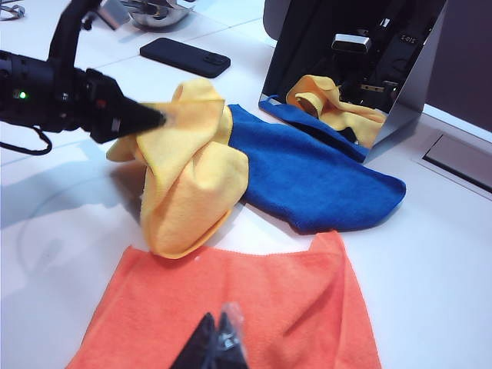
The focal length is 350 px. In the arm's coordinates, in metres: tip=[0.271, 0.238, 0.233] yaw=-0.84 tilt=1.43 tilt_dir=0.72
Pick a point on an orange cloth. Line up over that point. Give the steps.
Orange cloth: at (207, 288)
Where the gripper would land: below the picture
Offset right in the picture ≈ -0.012 m
Offset up in the picture ≈ 0.132 m
Picture right, in the arm's axes = (cos(yaw), sin(yaw)) = (cos(-0.84), sin(-0.84)) = (0.667, -0.745)
Picture up, in the arm's axes = (-sin(yaw), cos(yaw)) = (0.745, 0.667)
Move = offset right * picture right + offset up * picture up = -0.012 * (0.667, -0.745) + 0.132 * (0.745, 0.667) = (0.090, 0.097) m
New position = tip + move = (0.271, 0.238) + (0.090, 0.097) = (0.361, 0.335) m
Length of the move = sqrt(0.090^2 + 0.097^2) = 0.132 m
Lined up to begin with (within 0.02 m)? 0.132 >= 0.02, so no
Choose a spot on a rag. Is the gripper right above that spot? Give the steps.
Rag: at (193, 170)
Where the gripper would land: below the picture
Offset right in the picture ≈ -0.039 m
Offset up in the picture ≈ 0.219 m
Picture right, in the arm's axes = (cos(yaw), sin(yaw)) = (cos(-0.84), sin(-0.84)) = (0.667, -0.745)
Picture up, in the arm's axes = (-sin(yaw), cos(yaw)) = (0.745, 0.667)
Move = offset right * picture right + offset up * picture up = -0.039 * (0.667, -0.745) + 0.219 * (0.745, 0.667) = (0.137, 0.175) m
New position = tip + move = (0.271, 0.238) + (0.137, 0.175) = (0.408, 0.413) m
Length of the move = sqrt(0.137^2 + 0.175^2) = 0.222 m
Lined up (within 0.02 m)? 0.222 >= 0.02, so no
